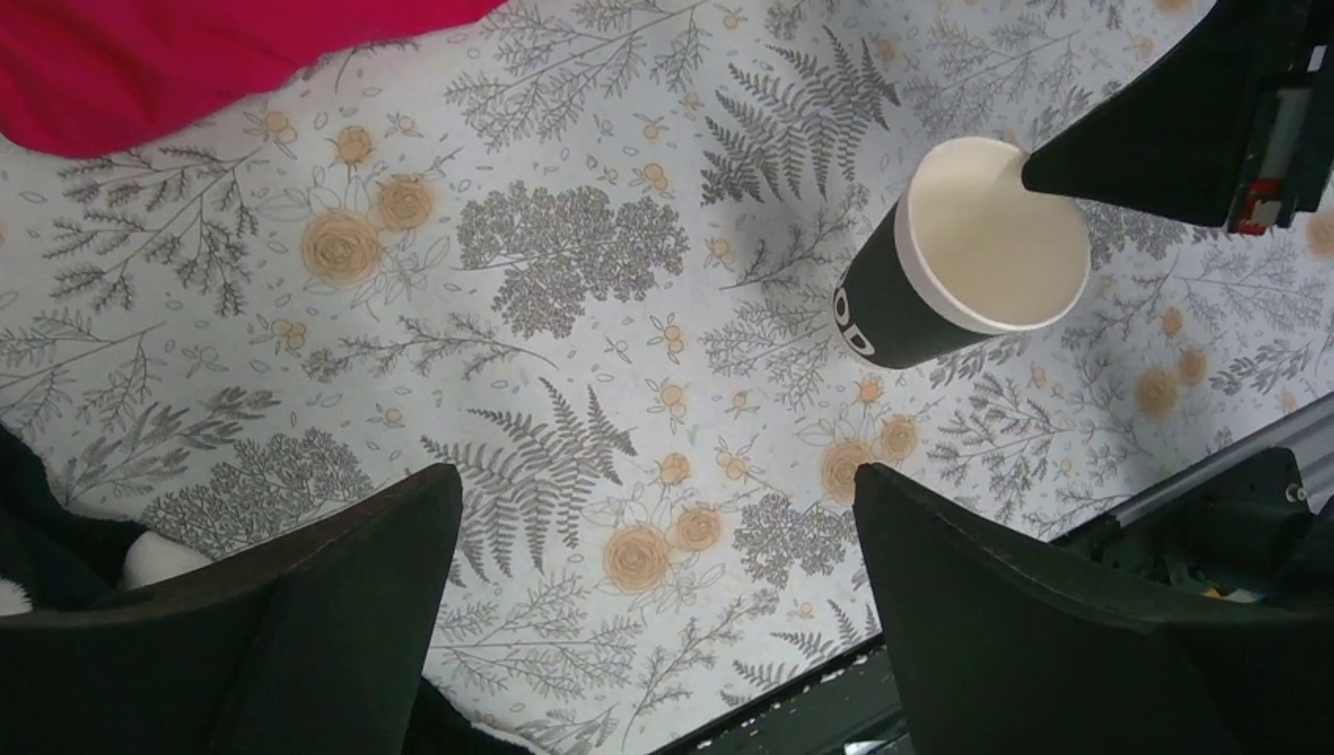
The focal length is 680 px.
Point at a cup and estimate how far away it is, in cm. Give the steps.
Pixel: (965, 274)
Edge pixels: (905, 367), (1027, 191)
Size in pixels = √((1027 − 905)² + (367 − 191)²) = 214 px
Physical size ≈ 9.7 cm
Depth = focal length × physical size ÷ size in pixels = 680 × 9.7 ÷ 214 = 30.8 cm
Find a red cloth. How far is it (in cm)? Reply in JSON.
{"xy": [118, 66], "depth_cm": 30.3}
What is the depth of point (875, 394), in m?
0.441
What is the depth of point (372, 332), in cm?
36.3
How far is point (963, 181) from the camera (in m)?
0.304
